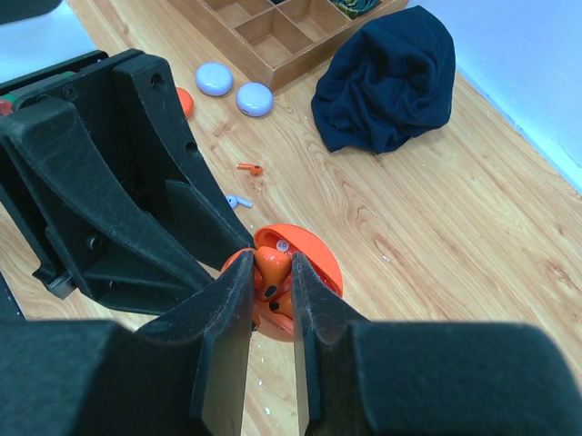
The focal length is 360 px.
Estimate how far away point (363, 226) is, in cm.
44.8
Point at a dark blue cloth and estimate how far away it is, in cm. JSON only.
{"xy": [385, 90], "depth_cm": 44.7}
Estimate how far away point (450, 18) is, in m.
0.608
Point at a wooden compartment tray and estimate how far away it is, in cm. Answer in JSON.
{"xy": [275, 43], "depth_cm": 54.1}
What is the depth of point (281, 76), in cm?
48.6
